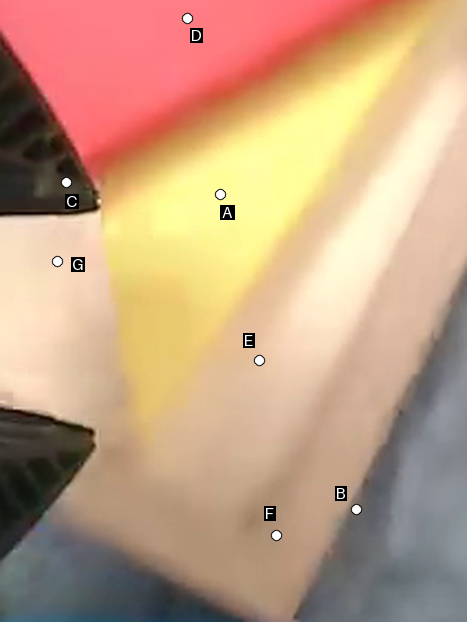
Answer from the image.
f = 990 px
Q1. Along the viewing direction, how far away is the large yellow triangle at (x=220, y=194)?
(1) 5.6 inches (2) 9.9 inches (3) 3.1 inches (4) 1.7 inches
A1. (1) 5.6 inches

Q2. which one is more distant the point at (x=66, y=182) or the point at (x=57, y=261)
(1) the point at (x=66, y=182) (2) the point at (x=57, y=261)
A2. (2) the point at (x=57, y=261)

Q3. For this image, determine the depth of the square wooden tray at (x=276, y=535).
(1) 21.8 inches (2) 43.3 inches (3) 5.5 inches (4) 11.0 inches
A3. (3) 5.5 inches

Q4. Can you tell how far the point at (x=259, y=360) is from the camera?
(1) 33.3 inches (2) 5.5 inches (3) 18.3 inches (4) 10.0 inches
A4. (2) 5.5 inches

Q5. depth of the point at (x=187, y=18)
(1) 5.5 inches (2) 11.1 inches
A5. (1) 5.5 inches

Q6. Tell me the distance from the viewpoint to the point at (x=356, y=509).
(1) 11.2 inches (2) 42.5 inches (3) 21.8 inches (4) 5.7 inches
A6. (4) 5.7 inches

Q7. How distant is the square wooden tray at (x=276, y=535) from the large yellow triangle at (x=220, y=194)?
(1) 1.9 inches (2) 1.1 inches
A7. (1) 1.9 inches

